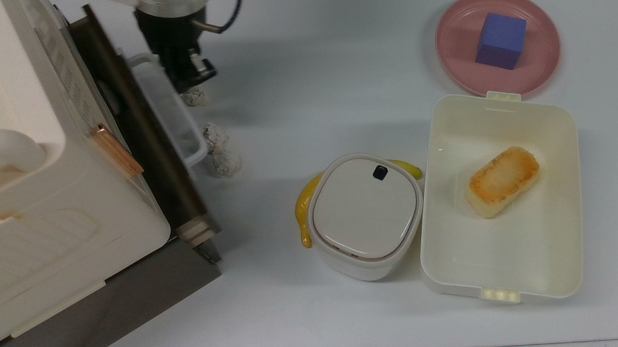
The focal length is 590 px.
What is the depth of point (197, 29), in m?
0.660
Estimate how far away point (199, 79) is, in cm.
68.9
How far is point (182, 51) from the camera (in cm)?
67.5
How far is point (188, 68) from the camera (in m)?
0.740
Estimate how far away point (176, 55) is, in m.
0.695
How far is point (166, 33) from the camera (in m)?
0.641
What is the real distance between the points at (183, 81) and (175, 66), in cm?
2.1
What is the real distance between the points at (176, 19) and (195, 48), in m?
0.062
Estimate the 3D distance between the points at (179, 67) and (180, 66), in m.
0.002
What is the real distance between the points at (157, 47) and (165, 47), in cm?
3.5
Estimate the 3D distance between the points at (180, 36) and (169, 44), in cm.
1.7
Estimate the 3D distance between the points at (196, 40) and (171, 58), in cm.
4.7
